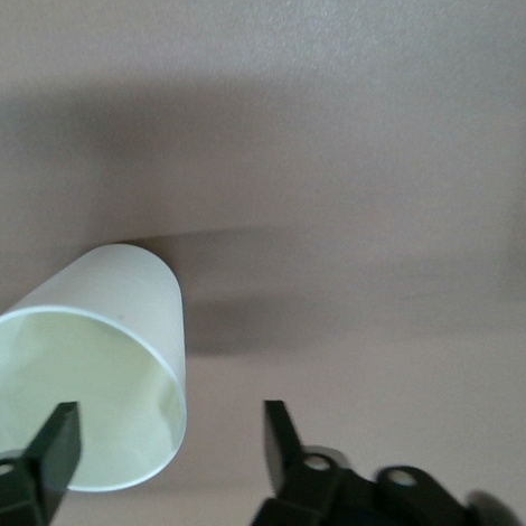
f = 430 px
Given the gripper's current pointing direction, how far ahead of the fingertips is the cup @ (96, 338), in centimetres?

Roughly 4.6 cm

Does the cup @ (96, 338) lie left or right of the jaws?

Left

